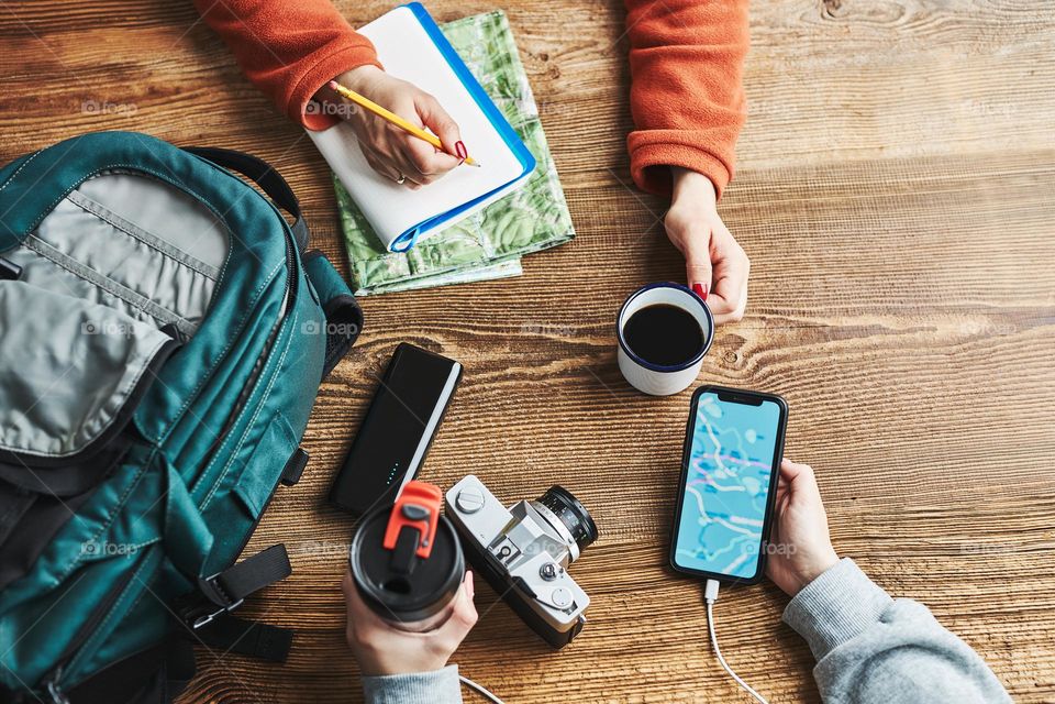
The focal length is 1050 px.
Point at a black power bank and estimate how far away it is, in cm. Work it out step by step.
Position in the image: (396, 430)
Endpoints: (352, 512), (435, 355)
Apparent span = √((435 − 352)² + (512 − 355)²) = 178 px
Physical span ≈ 14.4 cm
Distance from the camera = focal length × physical span ÷ apparent span = 1050 × 14.4 ÷ 178 = 84.9 cm
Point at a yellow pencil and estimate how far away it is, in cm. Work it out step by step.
Position in the image: (393, 119)
Endpoints: (330, 83), (478, 166)
Apparent span = √((478 − 330)² + (166 − 83)²) = 170 px
Physical span ≈ 14.1 cm
Distance from the camera = focal length × physical span ÷ apparent span = 1050 × 14.1 ÷ 170 = 87.1 cm
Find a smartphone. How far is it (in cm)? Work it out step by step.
Position in the image: (728, 483)
Endpoints: (714, 578), (741, 391)
Apparent span = √((741 − 714)² + (578 − 391)²) = 189 px
Physical span ≈ 14.9 cm
Distance from the camera = focal length × physical span ÷ apparent span = 1050 × 14.9 ÷ 189 = 82.8 cm
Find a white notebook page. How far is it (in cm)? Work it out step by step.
Position in the image: (461, 107)
Endpoints: (408, 8), (425, 219)
Apparent span = √((425 − 408)² + (219 − 8)²) = 212 px
Physical span ≈ 18.4 cm
Distance from the camera = focal length × physical span ÷ apparent span = 1050 × 18.4 ÷ 212 = 91.1 cm
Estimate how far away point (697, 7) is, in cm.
92.1
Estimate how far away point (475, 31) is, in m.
0.96
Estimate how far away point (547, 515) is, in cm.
79.1
